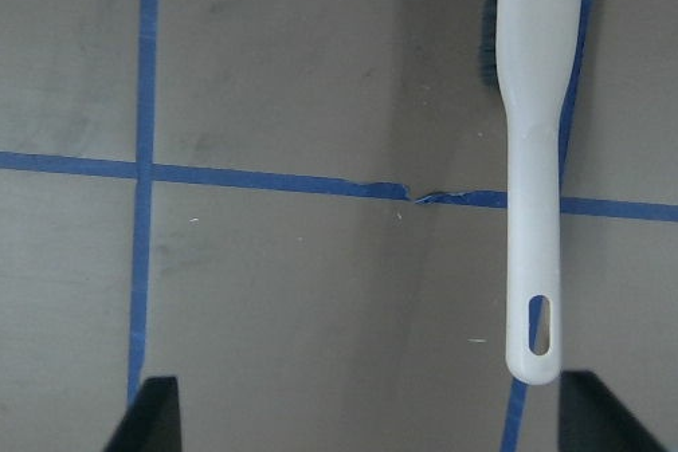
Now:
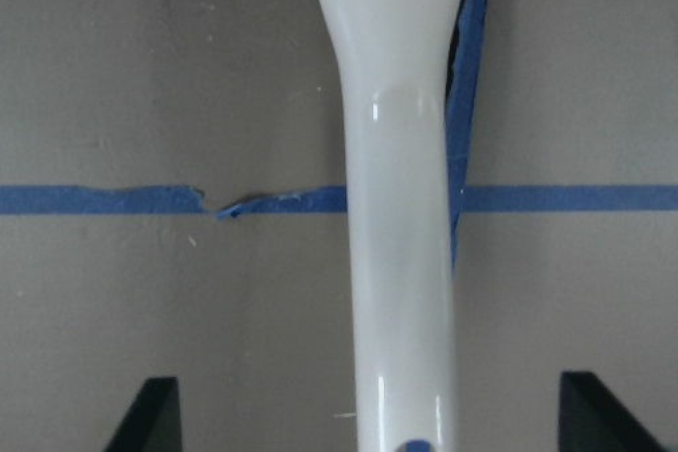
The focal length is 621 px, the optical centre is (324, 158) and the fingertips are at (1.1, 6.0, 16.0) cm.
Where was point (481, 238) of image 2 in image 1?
[568, 230]
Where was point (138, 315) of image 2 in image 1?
[362, 260]
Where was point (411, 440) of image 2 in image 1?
[537, 295]
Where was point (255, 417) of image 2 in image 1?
[421, 336]
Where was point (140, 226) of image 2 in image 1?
[372, 204]
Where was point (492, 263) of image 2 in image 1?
[574, 247]
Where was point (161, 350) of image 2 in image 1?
[372, 283]
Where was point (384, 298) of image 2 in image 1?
[528, 226]
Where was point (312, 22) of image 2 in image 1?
[479, 98]
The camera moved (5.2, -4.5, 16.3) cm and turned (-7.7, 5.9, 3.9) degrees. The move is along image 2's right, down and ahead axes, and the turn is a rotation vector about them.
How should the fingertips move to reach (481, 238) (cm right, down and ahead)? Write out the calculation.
Same point in image 1: (568, 230)
Lens distortion: small
Without the rotation = (568, 230) rotated by (7.7, -5.9, -3.9) degrees = (497, 131)
Shift in y = 131 - 238 = -107 px
Pixels from centre = 131 - 158 = -27 px
Depth = (focal length × move down - pixels from centre × move ahead) / shift = (621 × (-4.5) - (-27) × 16.3) / (-107) = (-2794.5 - (-440.1)) / (-107) = -2354.4 / (-107) = 22.0 cm
Right of the camera = (x - centre x) × depth / focal length = (481 - 324) × 22.0 / 621 = 5.6 cm
Down from the camera = (y - centre y) × depth / focal length = (238 - 158) × 22.0 / 621 = 2.8 cm
Offset = (right, down, depth) - fingertips = (5.6, 2.8, 22.0) - (1.1, 6.0, 16.0) = (4.5, -3.2, 6.0) cm
Between the fingers? no
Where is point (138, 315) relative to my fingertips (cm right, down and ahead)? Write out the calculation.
Same point in image 1: (362, 260)
Lens distortion: small
Without the rotation = (362, 260) rotated by (7.7, -5.9, -3.9) degrees = (302, 175)
Shift in x = 302 - 138 = 164 px
Pixels from centre = 302 - 324 = -22 px
Depth = (focal length × move right - pixels from centre × move ahead) / shift = (621 × 5.2 - (-22) × 16.3) / 164 = (3229.2 - (-358.6)) / 164 = 3587.8 / 164 = 21.9 cm
Right of the camera = (x - centre x) × depth / focal length = (138 - 324) × 21.9 / 621 = -6.6 cm
Down from the camera = (y - centre y) × depth / focal length = (315 - 158) × 21.9 / 621 = 5.5 cm
Offset = (right, down, depth) - fingertips = (-6.6, 5.5, 21.9) - (1.1, 6.0, 16.0) = (-7.7, -0.5, 5.9) cm
Between the fingers? no
